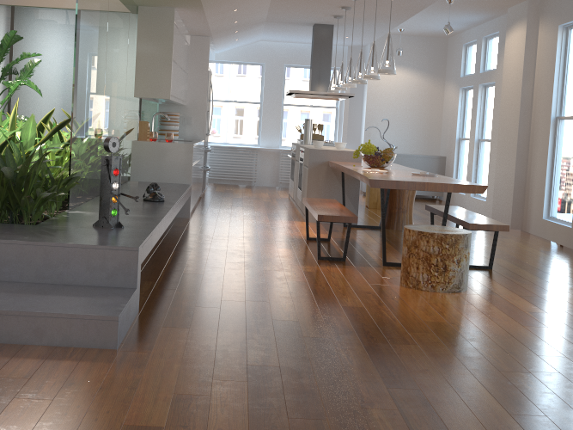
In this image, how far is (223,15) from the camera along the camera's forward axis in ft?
29.2

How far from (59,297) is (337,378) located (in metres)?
1.43

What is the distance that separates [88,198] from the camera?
19.8 ft

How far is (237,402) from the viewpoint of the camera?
2.92 metres

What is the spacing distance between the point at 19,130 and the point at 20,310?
9.15ft

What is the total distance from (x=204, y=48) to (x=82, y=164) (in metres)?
5.24

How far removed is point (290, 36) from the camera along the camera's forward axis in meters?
12.2

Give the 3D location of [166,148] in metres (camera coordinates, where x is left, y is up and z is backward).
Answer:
(1.31, 0.73, -8.24)

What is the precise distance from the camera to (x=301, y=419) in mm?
2800

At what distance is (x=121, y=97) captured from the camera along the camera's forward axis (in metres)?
7.37

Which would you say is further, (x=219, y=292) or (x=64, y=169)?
(x=64, y=169)

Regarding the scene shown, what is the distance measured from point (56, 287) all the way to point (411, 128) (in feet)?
32.1

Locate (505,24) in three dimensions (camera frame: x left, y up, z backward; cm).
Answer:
(-288, 251, -1005)

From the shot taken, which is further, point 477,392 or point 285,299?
point 285,299

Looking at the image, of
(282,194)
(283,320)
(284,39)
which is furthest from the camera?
(284,39)

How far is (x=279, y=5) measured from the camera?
916cm

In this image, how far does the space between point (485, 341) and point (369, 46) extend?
30.9 ft

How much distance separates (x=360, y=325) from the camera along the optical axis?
4197 millimetres

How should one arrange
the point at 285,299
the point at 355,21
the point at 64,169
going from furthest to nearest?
the point at 355,21 → the point at 64,169 → the point at 285,299

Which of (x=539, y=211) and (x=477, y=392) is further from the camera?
(x=539, y=211)

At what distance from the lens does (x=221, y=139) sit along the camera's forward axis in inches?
528

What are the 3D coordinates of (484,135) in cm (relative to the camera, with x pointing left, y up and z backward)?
(-285, 115, -1110)

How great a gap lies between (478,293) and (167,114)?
574 centimetres
